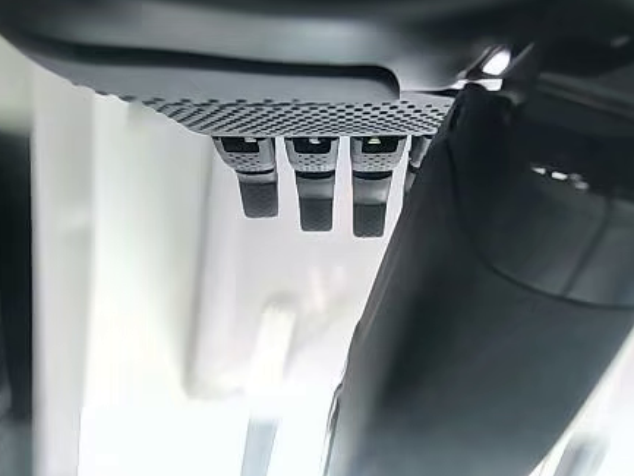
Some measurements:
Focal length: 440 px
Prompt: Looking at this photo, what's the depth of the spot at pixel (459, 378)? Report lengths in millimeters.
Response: The depth is 67 millimeters.

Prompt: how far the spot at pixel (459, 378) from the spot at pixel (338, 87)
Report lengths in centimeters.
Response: Just about 4.8 centimeters.

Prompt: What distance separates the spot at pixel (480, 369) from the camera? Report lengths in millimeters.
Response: Roughly 65 millimeters from the viewpoint.

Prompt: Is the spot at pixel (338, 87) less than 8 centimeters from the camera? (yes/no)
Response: yes

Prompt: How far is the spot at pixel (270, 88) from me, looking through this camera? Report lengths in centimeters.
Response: That's 6.7 centimeters.

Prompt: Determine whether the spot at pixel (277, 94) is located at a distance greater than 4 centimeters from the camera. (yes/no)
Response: yes

